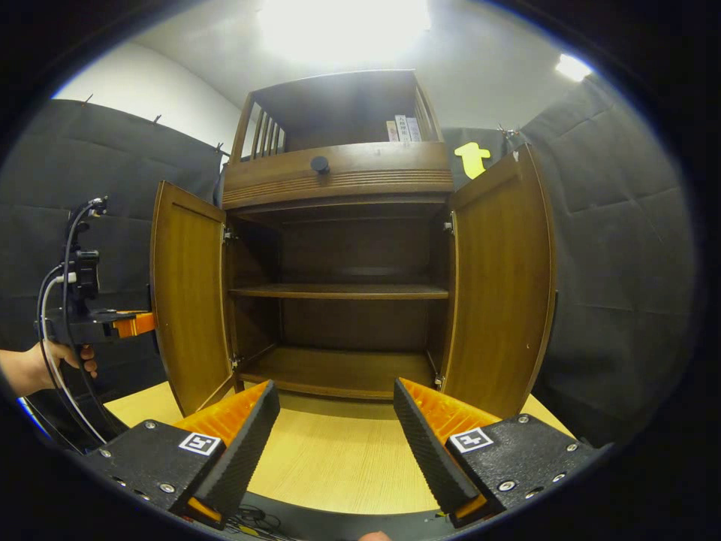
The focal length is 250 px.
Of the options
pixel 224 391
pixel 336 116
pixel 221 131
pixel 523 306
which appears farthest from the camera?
pixel 221 131

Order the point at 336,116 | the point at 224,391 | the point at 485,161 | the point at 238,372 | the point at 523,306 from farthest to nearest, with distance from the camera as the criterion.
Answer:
the point at 485,161
the point at 336,116
the point at 238,372
the point at 224,391
the point at 523,306

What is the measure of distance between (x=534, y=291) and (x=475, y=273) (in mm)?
169

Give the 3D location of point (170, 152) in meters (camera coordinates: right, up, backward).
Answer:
(-1.037, 0.774, -0.887)

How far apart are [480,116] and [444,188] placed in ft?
4.376

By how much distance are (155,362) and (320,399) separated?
3.227 feet

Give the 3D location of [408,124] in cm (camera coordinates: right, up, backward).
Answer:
(19.1, 59.8, -71.7)

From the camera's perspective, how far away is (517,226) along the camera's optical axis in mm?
243

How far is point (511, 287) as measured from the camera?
26.5cm

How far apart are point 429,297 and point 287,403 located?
1.730ft

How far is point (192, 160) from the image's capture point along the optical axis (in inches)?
41.99

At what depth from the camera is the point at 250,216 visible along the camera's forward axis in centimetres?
56.3

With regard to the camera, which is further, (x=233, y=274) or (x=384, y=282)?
(x=384, y=282)

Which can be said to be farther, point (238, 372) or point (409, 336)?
point (409, 336)

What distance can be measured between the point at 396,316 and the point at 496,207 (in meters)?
0.651

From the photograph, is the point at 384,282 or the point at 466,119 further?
the point at 466,119

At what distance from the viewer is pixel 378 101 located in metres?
0.685

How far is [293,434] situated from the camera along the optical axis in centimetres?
43.4

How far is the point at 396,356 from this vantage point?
0.803 meters

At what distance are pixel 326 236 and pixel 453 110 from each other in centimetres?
136.1

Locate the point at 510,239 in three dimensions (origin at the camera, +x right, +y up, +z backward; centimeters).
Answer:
(19.2, 4.5, -26.4)

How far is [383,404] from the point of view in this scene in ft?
2.002

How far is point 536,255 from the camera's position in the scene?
0.209 meters
